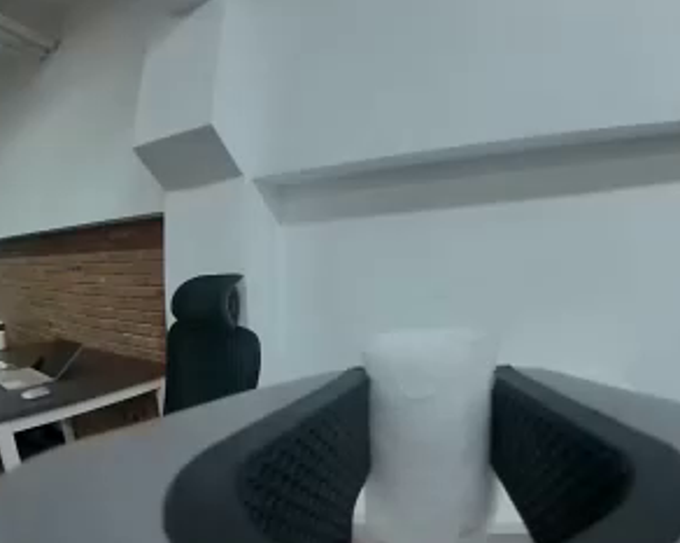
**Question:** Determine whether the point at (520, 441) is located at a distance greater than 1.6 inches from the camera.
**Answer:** yes

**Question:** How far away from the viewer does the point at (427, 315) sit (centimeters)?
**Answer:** about 108.9 centimeters

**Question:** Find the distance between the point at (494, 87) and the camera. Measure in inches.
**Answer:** about 31.5 inches

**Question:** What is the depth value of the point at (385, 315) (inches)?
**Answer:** about 45.2 inches

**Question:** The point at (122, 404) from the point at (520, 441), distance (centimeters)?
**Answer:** about 223.6 centimeters

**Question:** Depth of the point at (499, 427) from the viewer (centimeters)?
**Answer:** about 10.3 centimeters

